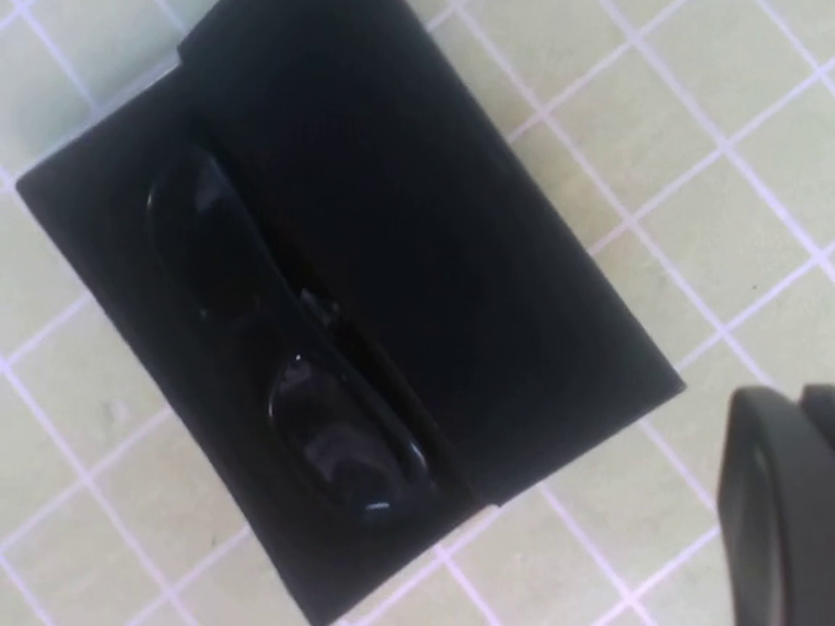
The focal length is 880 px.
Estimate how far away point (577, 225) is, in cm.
30.5
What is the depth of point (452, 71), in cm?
24.2
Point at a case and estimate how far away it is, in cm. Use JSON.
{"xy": [437, 250], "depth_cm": 24.5}
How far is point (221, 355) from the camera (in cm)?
26.6
